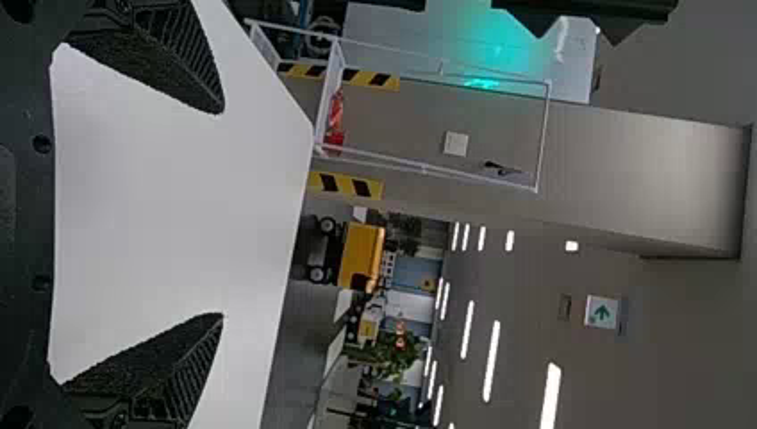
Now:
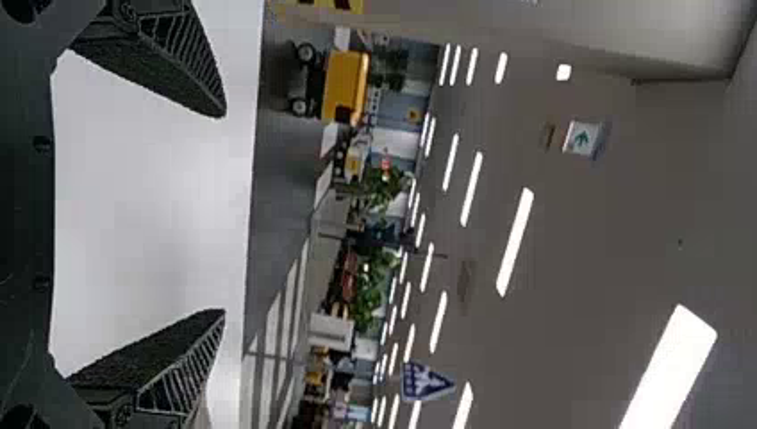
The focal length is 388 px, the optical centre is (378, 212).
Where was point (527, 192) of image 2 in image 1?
[554, 368]
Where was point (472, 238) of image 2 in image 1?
[496, 418]
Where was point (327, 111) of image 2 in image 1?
[343, 280]
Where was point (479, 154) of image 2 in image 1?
[497, 322]
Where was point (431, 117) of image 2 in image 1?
[444, 281]
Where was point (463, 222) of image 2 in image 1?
[485, 397]
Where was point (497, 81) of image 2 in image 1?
[507, 249]
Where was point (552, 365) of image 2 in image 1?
out of view
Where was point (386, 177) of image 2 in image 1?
[401, 343]
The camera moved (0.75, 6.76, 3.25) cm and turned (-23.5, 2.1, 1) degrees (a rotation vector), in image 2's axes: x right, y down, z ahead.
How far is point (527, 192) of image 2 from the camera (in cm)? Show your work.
Same point in image 1: (554, 368)
Lens distortion: small
Corrected for the turn = (554, 368) rotated by (23.5, -2.1, -1) degrees = (527, 198)
Disparity in y = 198 - 192 = 6 px, too small to triangulate
Depth ≈ 425.5 cm
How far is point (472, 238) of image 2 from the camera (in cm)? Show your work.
Same point in image 1: (496, 418)
Lens distortion: small
Corrected for the turn = (496, 418) rotated by (23.5, -2.1, -1) degrees = (470, 240)
Disparity in x = 470 - 472 = -2 px, too small to triangulate
Depth ≈ 628.4 cm
